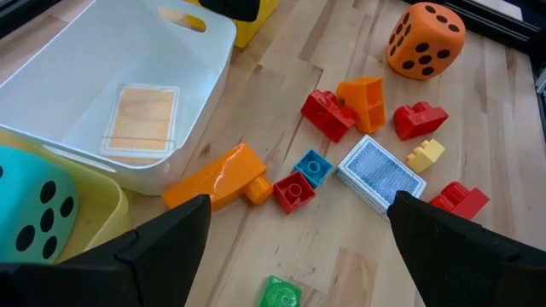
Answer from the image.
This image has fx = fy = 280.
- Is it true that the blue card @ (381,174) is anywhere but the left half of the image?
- yes
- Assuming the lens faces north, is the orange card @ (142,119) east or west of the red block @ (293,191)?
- west
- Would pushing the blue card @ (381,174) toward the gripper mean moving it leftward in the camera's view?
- yes
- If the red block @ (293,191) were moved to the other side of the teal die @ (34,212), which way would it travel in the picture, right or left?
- left
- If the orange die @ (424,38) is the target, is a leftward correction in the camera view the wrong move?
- yes
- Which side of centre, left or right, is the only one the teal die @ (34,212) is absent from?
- right
